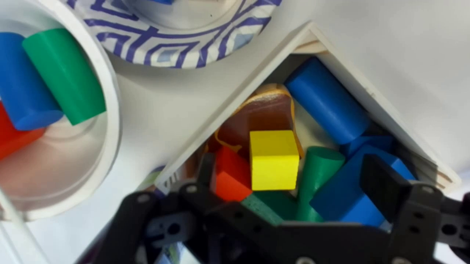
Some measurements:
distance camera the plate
6.8 inches.
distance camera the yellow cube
6.7 inches.
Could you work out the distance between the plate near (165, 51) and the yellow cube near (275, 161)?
3.9 inches.
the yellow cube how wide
1.2 inches.
